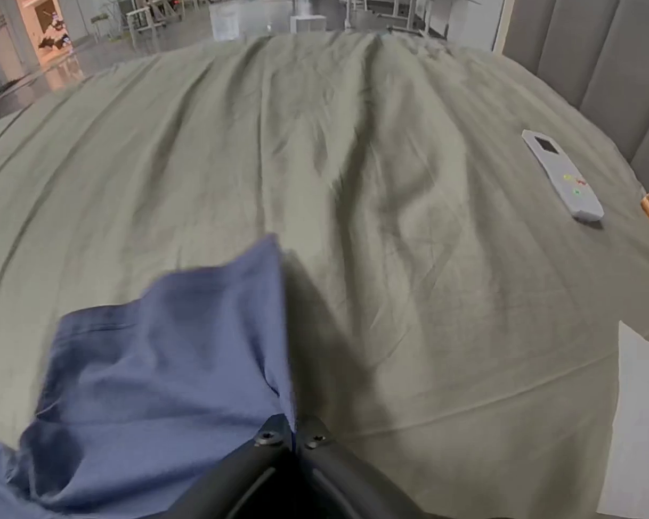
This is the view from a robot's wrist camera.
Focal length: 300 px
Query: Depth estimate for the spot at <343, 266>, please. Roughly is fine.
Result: roughly 19 centimetres
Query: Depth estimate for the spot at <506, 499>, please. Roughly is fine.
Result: roughly 11 centimetres
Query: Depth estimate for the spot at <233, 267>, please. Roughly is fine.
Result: roughly 18 centimetres
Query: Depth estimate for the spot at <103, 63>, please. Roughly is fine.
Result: roughly 254 centimetres
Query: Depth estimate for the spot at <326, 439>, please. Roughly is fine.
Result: roughly 8 centimetres
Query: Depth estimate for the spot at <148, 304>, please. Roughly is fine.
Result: roughly 16 centimetres
